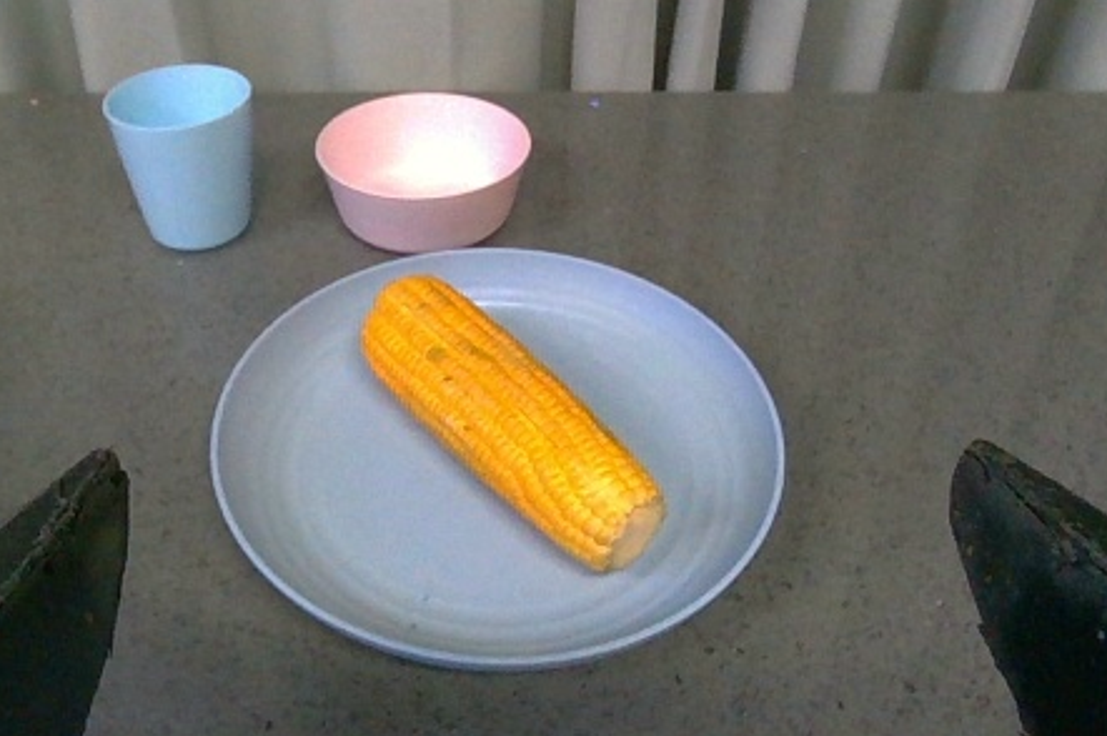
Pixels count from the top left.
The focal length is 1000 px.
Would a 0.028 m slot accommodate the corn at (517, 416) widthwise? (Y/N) N
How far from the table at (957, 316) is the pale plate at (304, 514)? 33.5 cm
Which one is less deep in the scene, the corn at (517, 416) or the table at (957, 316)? the corn
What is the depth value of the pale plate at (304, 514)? 38.2 cm
